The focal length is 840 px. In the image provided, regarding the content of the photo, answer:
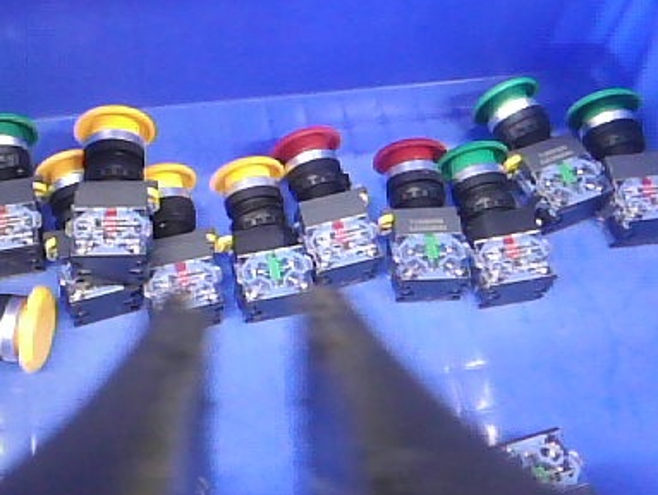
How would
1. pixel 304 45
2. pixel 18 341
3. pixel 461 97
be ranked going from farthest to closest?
1. pixel 461 97
2. pixel 304 45
3. pixel 18 341

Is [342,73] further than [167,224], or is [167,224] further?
[342,73]

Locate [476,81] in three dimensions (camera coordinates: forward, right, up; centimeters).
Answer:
(49.4, 8.5, 9.6)

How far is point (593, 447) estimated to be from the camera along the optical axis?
1.305 ft

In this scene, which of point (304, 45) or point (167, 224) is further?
point (304, 45)

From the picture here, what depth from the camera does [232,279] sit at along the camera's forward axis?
41.4 centimetres

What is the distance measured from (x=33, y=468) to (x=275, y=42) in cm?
38.1

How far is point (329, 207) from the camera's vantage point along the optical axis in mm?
413

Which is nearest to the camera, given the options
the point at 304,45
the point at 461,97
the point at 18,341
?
the point at 18,341

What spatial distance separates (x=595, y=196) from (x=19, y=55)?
29.2 centimetres

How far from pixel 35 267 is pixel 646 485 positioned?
0.289 meters

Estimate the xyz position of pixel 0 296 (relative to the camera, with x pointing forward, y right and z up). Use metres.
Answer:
(0.370, -0.145, -0.022)

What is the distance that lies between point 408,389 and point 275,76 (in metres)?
0.385

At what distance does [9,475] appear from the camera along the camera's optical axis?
0.230ft

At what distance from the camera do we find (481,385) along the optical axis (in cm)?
40.7

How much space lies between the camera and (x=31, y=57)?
40.3 centimetres

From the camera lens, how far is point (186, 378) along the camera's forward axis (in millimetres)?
88

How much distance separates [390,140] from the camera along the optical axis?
0.470m

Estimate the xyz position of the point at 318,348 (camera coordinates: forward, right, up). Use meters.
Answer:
(0.097, -0.001, -0.011)

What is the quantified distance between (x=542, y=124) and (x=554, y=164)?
0.024 metres

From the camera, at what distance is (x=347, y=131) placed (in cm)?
46.8

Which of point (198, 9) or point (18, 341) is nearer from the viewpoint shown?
point (18, 341)

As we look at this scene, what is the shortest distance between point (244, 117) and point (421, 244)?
126mm
